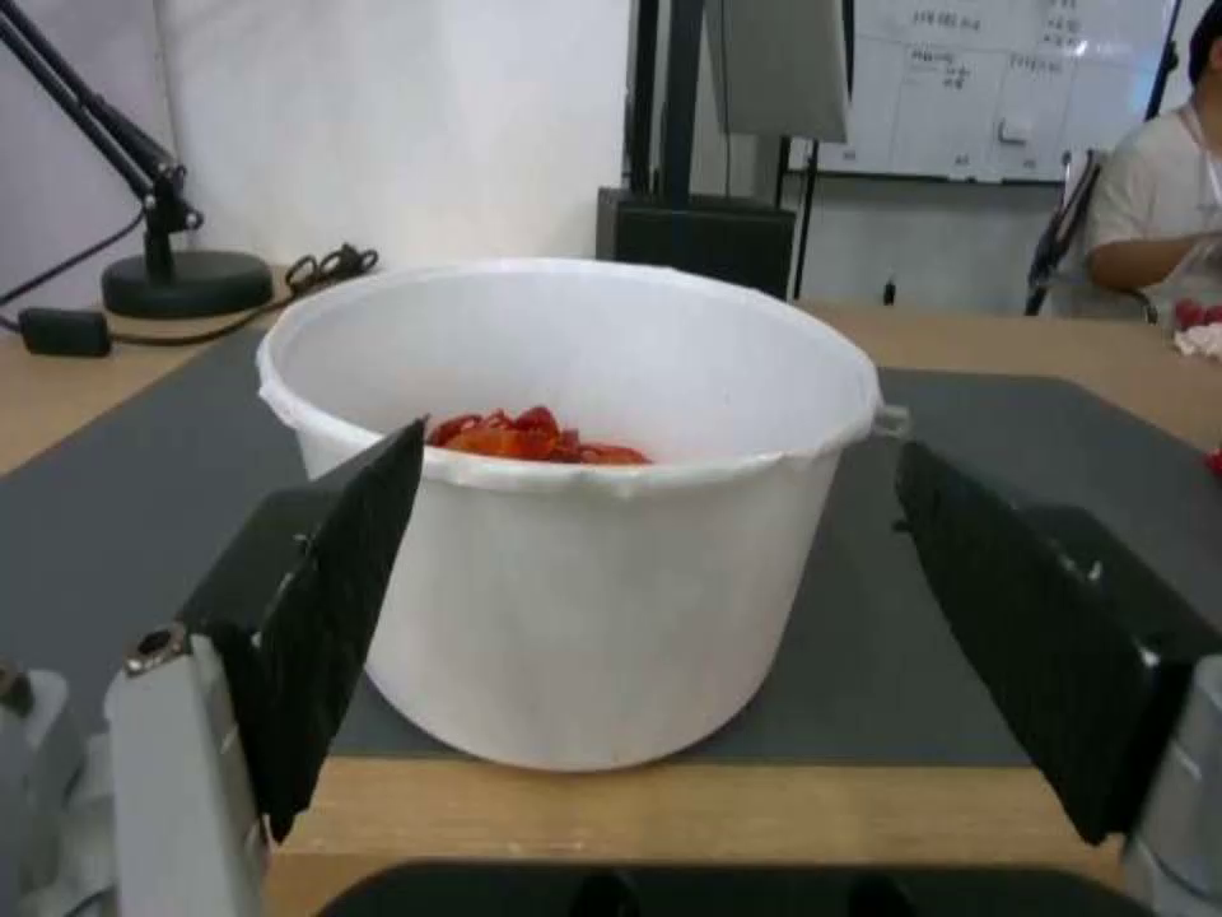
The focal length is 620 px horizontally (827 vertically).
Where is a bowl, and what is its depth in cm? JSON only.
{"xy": [574, 562], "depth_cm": 17.1}
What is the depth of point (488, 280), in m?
0.334
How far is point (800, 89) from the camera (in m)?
1.685
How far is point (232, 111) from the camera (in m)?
0.717
